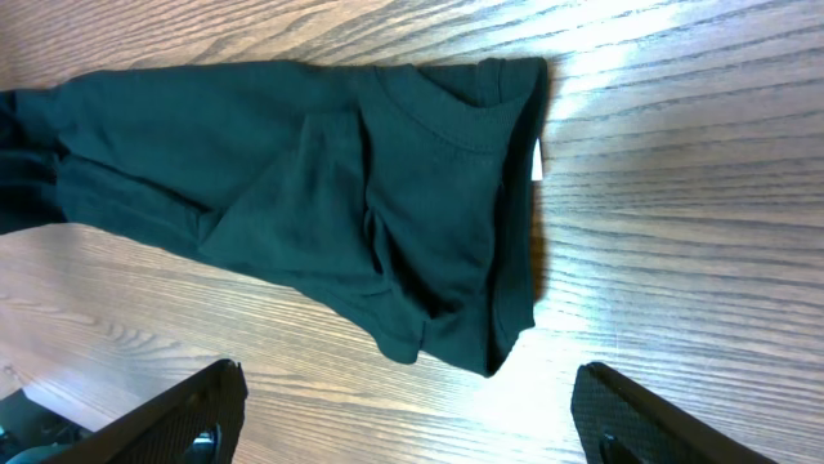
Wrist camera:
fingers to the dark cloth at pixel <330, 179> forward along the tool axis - 16.2 centimetres
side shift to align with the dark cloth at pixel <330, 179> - 4.6 centimetres to the left
